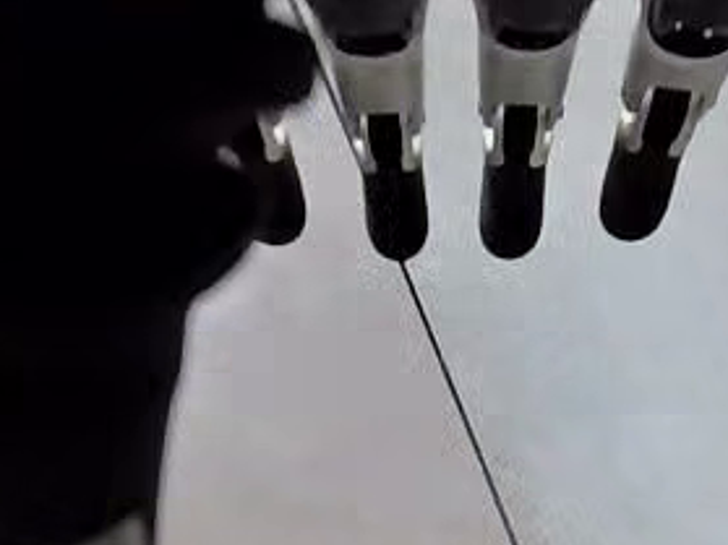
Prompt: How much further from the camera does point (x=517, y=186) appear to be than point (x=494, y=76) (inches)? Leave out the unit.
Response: 1.0

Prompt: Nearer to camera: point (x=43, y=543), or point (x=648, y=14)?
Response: point (x=43, y=543)

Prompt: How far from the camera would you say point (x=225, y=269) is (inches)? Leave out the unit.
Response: 2.8

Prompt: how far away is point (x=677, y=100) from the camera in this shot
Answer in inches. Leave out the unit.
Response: 5.6

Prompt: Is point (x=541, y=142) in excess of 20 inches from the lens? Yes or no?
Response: no

